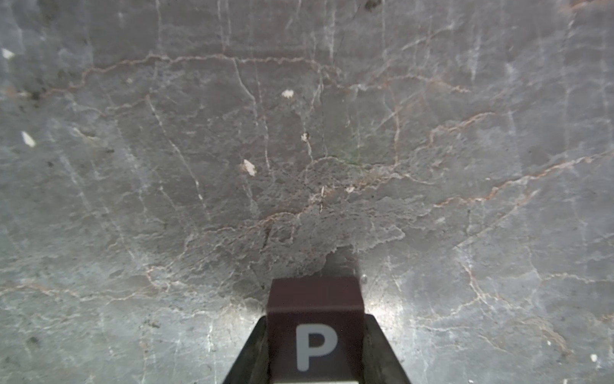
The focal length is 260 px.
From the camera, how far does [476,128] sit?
85mm

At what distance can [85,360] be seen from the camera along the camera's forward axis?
108mm

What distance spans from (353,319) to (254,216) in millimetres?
45

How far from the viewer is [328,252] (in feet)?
0.315

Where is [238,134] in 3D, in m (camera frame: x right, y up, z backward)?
(-0.022, 0.018, -0.086)

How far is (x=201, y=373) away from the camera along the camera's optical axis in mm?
109

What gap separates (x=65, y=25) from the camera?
79 mm

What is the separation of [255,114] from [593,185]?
12.4 cm

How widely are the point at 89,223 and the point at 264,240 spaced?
2.42 inches

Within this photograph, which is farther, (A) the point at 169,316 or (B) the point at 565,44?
(A) the point at 169,316

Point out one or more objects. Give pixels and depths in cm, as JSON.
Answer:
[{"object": "grey floor", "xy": [308, 147], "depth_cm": 8.7}]

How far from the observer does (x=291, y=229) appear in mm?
94

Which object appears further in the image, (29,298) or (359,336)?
(29,298)

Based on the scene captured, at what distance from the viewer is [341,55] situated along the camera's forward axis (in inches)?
3.15

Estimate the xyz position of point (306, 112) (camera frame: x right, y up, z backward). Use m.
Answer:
(0.000, 0.024, -0.084)

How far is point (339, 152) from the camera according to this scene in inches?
3.44

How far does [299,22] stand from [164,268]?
0.304ft

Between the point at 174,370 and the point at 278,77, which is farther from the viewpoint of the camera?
the point at 174,370
